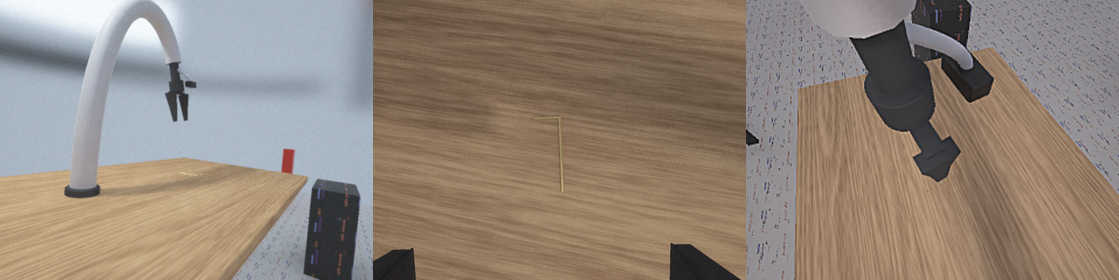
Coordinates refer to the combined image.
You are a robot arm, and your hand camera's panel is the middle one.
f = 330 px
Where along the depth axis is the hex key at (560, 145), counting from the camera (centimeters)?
approx. 36.8 centimetres
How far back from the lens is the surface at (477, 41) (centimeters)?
approx. 38.7 centimetres
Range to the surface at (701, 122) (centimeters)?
approx. 35.6 centimetres
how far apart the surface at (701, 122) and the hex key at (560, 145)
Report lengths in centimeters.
approx. 15.5 centimetres
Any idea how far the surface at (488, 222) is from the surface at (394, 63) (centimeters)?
approx. 21.7 centimetres
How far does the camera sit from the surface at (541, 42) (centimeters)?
approx. 37.9 centimetres
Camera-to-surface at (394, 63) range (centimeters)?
approx. 39.7 centimetres
